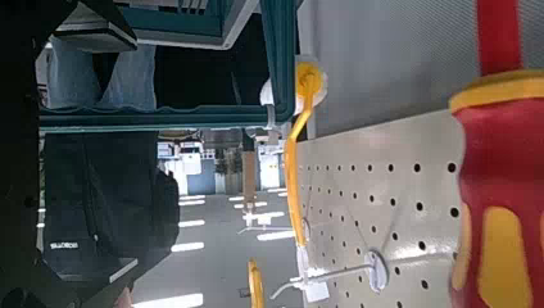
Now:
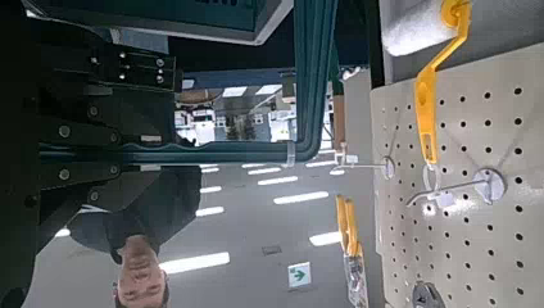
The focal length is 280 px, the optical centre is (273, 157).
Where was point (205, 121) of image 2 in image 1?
[192, 153]
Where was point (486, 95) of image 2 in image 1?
[369, 167]
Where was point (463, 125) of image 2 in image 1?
[355, 196]
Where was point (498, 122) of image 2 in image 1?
[379, 199]
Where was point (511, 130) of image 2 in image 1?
[388, 210]
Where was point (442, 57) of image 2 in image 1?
[296, 129]
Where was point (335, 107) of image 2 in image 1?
[245, 163]
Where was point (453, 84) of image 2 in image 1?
[346, 150]
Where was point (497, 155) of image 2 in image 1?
[380, 237]
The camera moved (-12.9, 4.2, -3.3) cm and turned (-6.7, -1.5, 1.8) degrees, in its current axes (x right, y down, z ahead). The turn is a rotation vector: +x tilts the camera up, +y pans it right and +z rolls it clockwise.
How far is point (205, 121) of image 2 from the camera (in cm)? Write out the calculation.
In image 1: (192, 153)
Lens distortion: small
With the camera's turn undone = (192, 153) rotated by (6.7, 1.5, -1.8) degrees = (199, 123)
Disparity in x = 199 − 205 = -6 px, too small to triangulate
Estimated depth ≈ 690.4 cm
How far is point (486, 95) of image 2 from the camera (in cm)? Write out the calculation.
In image 1: (369, 167)
Lens distortion: small
With the camera's turn undone = (369, 167) rotated by (6.7, 1.5, -1.8) degrees = (377, 131)
Disparity in x = 377 − 486 = -109 px
Pixels from centre = 377 − 273 = 104 px
Depth = (focal length × move right − pixels from centre × move ahead) / disparity = (280 × (-12.9) − 104 × (-3.3)) / (-109) = (-3612 − (-343.2)) / (-109) = -3268.8 / (-109) = 30.0 cm
